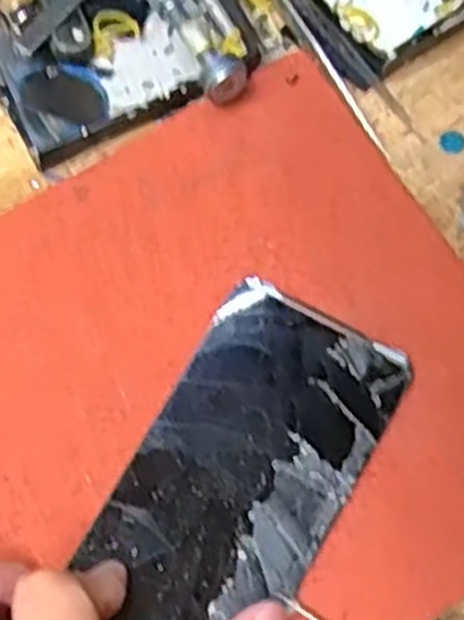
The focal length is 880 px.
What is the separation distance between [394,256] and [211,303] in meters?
0.069

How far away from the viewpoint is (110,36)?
1.163 ft

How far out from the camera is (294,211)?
1.096ft

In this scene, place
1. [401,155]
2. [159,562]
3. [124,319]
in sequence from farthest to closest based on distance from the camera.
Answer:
[401,155]
[124,319]
[159,562]

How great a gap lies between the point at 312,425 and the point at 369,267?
6.3 centimetres

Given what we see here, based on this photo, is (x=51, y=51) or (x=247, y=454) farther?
(x=51, y=51)

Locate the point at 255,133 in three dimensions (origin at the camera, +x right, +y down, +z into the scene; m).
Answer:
(0.008, -0.066, 0.344)

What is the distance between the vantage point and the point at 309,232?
1.087 feet

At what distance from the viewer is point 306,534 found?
0.292 meters

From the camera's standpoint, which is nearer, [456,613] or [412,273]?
[456,613]

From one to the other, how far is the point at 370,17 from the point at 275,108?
0.187ft

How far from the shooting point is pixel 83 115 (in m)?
0.343

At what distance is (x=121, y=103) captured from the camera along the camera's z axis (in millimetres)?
349

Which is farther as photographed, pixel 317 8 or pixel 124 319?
pixel 317 8

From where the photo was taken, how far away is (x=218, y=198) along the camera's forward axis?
0.335 meters

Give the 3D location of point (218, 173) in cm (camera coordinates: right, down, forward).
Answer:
(-0.6, -5.1, 33.8)

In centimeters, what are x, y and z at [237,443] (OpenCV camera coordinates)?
(0.2, 4.6, 30.2)

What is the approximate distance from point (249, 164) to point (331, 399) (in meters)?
0.096

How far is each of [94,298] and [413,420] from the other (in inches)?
4.76

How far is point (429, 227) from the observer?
0.336 metres

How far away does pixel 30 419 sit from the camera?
11.91 inches

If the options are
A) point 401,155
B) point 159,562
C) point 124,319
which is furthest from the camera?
point 401,155

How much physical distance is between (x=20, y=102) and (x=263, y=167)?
3.73 inches
